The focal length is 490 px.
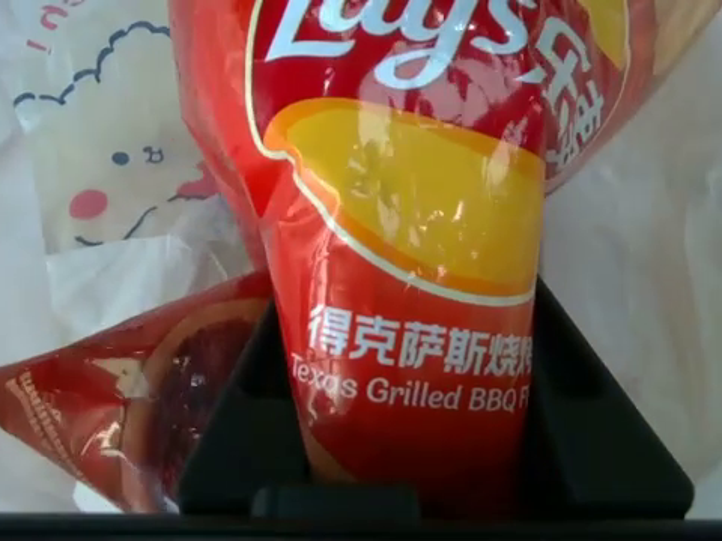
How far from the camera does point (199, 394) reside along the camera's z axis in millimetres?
92

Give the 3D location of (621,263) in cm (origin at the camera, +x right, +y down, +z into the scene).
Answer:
(9.5, -0.2, 17.7)

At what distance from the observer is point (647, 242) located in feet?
0.574

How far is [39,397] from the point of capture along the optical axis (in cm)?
9.1

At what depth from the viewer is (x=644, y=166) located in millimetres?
183

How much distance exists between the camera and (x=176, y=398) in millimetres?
91

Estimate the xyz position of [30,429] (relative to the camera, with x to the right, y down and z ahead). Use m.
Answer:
(-0.061, 0.030, 0.092)

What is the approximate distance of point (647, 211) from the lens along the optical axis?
179 millimetres

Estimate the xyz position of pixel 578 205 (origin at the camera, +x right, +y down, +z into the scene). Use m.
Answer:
(0.087, -0.026, 0.195)

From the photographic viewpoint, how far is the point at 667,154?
179 millimetres

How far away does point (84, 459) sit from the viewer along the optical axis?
92mm

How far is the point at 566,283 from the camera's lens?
0.598 feet
